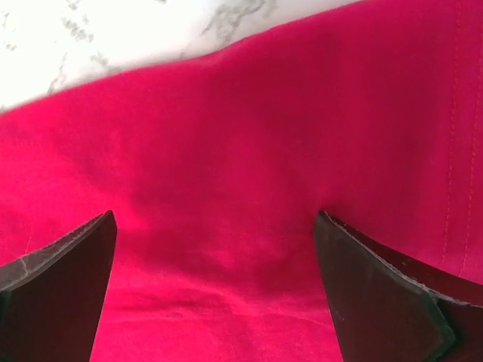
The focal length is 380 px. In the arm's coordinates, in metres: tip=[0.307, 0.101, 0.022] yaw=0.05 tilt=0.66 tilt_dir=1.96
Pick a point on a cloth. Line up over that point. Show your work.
Cloth: pixel (375, 112)
Going straight down, the gripper lands at: (216, 220)
Offset right in the image ≈ 0.057 m
Offset up in the image ≈ 0.044 m
Image right, in the arm's axes = (cos(yaw), sin(yaw)) = (cos(0.05), sin(0.05)) = (0.999, 0.050)
Image up, in the arm's axes = (-sin(yaw), cos(yaw)) = (-0.050, 0.999)
Move = offset right × image right + offset up × image up = 0.057 × (0.999, 0.050) + 0.044 × (-0.050, 0.999) = (0.055, 0.047) m
Target = tip + move = (0.307, 0.101) + (0.055, 0.047) = (0.362, 0.148) m
Length of the move = √(0.055² + 0.047²) = 0.072 m
Already lined up (within 0.02 m)? 0.072 ≥ 0.02, so no
